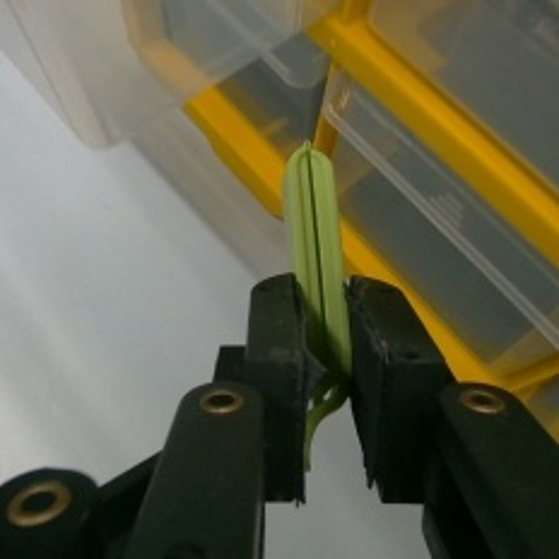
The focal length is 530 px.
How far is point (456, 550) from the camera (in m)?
0.063
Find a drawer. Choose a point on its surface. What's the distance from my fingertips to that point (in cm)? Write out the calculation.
Where the fingertips would meet: at (320, 319), depth ≈ 11.2 cm
Drawer: at (398, 174), depth ≈ 16.7 cm
Ahead = object depth − fingertip depth = 16.7 − 11.2 = 5.5 cm
Right of the fingertips ≈ 2.9 cm
Down from the fingertips ≈ -4.3 cm
Total distance = √(ahead² + right² + down²) = √(5.5² + 2.9² + (-4.3)²) = 7.6 cm
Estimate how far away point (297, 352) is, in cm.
7.6
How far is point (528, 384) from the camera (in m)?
0.193
